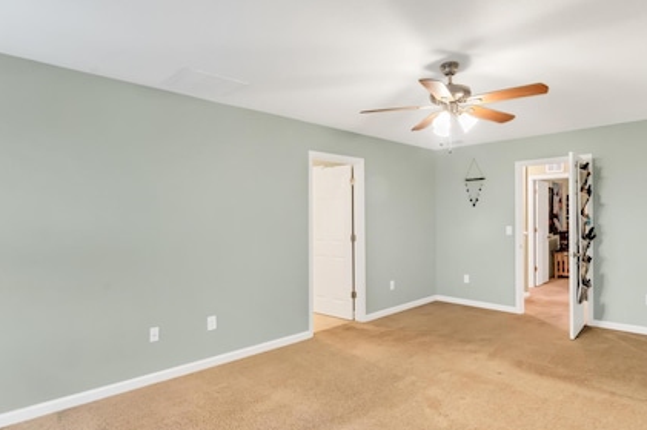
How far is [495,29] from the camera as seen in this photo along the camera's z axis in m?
2.42

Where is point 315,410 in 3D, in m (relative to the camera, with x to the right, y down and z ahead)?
(-0.04, 1.40, 3.01)

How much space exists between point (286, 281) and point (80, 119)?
239 centimetres

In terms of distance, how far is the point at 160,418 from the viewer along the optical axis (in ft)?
9.82

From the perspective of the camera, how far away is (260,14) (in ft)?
7.69

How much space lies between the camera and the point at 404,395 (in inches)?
126

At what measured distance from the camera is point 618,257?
15.5 feet

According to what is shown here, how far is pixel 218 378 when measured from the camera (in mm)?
3669

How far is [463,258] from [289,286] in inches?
117

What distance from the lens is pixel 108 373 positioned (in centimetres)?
341

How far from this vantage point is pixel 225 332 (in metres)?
4.08

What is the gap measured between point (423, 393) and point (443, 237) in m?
3.59

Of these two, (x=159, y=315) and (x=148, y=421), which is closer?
(x=148, y=421)

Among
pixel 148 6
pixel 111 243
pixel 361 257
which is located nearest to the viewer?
pixel 148 6

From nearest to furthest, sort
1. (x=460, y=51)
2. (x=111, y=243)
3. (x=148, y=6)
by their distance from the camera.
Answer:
(x=148, y=6), (x=460, y=51), (x=111, y=243)

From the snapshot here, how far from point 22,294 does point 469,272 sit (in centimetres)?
528

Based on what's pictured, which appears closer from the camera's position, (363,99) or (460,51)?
(460,51)

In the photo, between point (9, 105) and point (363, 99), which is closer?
point (9, 105)

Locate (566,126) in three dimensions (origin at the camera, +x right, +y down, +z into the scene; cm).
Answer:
(296, -107, 491)

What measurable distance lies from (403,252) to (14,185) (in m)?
4.47

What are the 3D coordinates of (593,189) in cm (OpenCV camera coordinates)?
(331, -31, 491)

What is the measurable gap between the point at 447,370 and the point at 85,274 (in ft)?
10.0

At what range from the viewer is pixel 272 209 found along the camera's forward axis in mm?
4473
